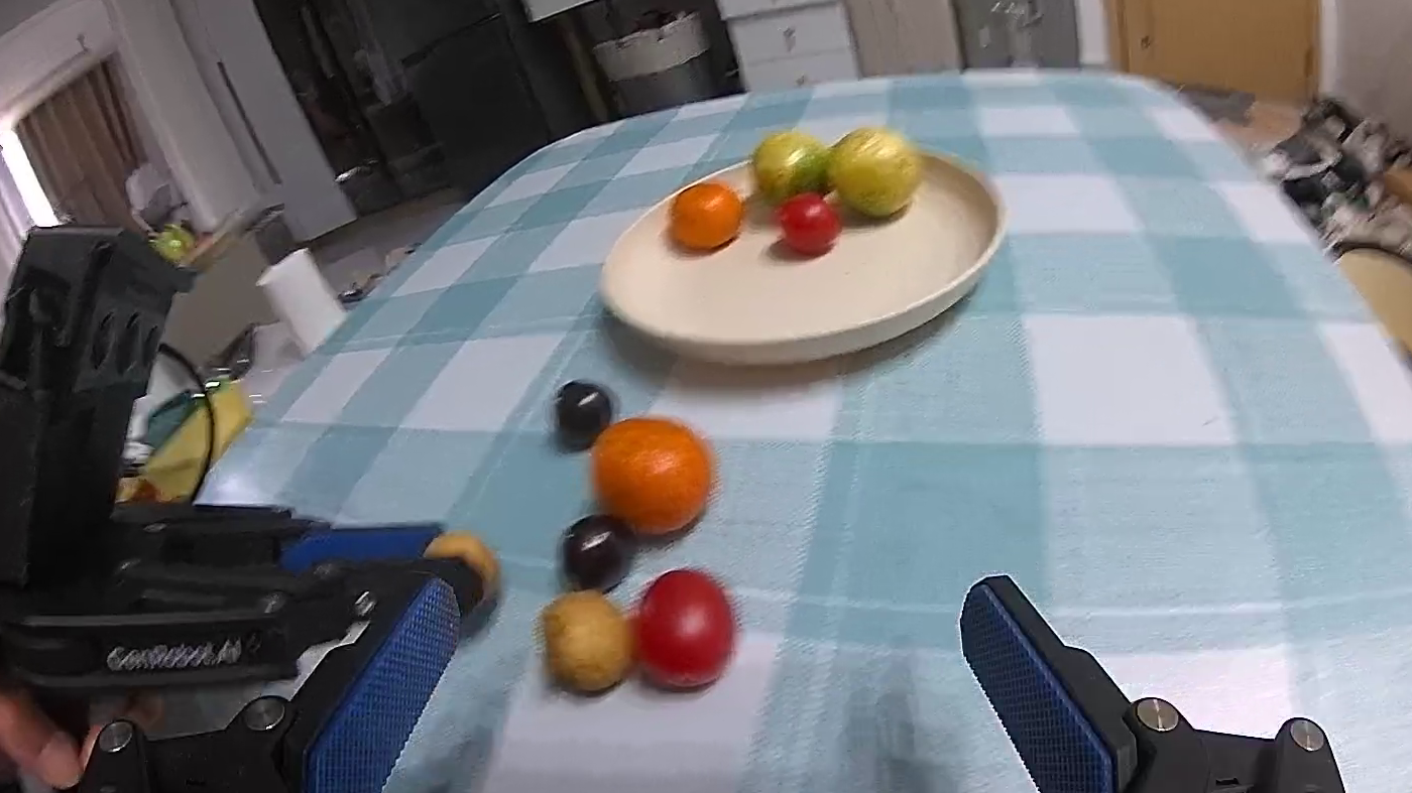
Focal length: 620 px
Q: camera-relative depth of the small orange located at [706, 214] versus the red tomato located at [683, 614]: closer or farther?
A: farther
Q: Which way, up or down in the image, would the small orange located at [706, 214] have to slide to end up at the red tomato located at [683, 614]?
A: down
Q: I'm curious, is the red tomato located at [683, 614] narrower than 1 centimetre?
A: no
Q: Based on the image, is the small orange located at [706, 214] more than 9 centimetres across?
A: no
